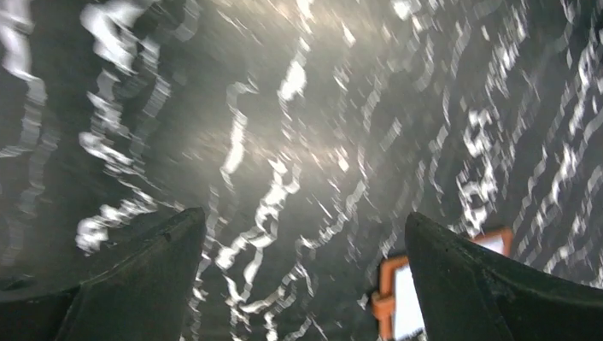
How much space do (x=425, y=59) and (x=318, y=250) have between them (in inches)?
7.61

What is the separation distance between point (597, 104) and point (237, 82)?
36.5 cm

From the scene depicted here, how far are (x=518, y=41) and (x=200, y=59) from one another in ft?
0.881

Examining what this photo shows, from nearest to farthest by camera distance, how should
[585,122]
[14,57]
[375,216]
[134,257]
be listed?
[134,257] → [14,57] → [375,216] → [585,122]

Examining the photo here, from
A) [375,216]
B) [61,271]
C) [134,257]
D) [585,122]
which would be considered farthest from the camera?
[585,122]

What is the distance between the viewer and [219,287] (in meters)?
0.334

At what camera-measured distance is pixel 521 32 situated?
0.315 meters

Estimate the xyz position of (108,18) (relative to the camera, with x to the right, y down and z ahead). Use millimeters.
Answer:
(-122, -96, 234)

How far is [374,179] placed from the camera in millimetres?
333

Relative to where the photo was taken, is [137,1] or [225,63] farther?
[225,63]

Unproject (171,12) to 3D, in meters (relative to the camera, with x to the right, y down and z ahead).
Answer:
(-0.085, -0.103, 0.242)

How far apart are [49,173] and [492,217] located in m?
0.408

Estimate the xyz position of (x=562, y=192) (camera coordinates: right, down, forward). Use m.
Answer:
(0.295, 0.025, 0.407)

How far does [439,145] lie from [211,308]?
0.258 meters

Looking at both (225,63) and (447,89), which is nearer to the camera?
(225,63)

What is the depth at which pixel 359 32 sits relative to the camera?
27.9cm

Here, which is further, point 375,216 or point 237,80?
point 375,216

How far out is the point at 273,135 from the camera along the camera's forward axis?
0.293m

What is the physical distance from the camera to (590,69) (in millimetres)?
350

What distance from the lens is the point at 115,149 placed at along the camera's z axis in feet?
0.872

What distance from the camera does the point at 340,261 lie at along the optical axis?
14.15 inches

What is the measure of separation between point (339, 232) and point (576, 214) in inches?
11.96

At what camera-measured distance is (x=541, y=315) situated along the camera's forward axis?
0.200 ft
